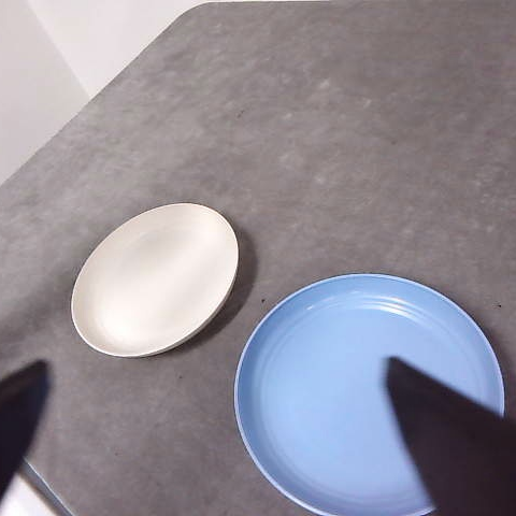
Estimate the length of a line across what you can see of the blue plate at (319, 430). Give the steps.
Real span ≈ 19.7 cm
Edge pixels: (287, 496), (436, 292)
Span in pixels = √((436 − 287)² + (496 − 292)²) = 253 px
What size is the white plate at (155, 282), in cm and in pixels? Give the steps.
Real span ≈ 19.6 cm
Edge pixels: (91, 345), (221, 215)
Span in pixels = √((221 − 91)² + (345 − 215)²) = 184 px
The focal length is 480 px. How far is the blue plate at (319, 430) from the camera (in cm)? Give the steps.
Distance = focal length × real span / span in pixels = 480 × 19.7 / 253 = 37.4 cm
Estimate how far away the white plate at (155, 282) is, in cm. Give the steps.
Distance = focal length × real span / span in pixels = 480 × 19.6 / 184 = 51.1 cm
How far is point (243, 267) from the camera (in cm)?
51.6
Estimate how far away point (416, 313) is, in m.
0.403
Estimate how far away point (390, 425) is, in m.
0.366
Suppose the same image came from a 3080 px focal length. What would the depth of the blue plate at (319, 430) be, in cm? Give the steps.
Distance = focal length × real span / span in pixels = 3080 × 19.7 / 253 = 239.8 cm
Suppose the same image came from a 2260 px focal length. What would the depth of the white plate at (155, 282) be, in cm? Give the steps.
Distance = focal length × real span / span in pixels = 2260 × 19.6 / 184 = 240.7 cm
